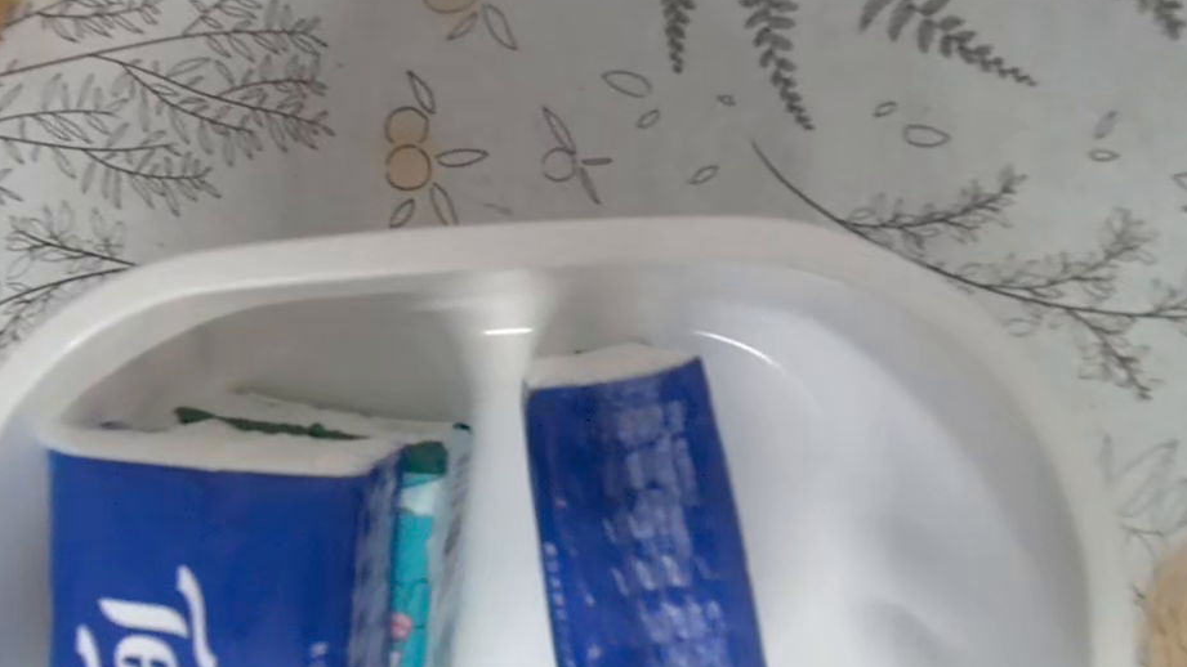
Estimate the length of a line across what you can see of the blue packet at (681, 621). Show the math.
Real span ≈ 3.0 cm
Opposite edges: (555, 643), (754, 609)
Apparent span = sqrt((754 - 555)^2 + (643 - 609)^2) = 202 px
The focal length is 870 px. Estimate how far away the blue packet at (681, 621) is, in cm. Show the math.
Distance from the camera = focal length * real span / apparent span = 870 * 3.0 / 202 = 12.9 cm
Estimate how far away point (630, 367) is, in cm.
13.4
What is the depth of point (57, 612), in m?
0.123
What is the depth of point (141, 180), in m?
0.185
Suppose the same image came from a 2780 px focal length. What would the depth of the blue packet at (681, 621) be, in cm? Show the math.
Distance from the camera = focal length * real span / apparent span = 2780 * 3.0 / 202 = 41.3 cm
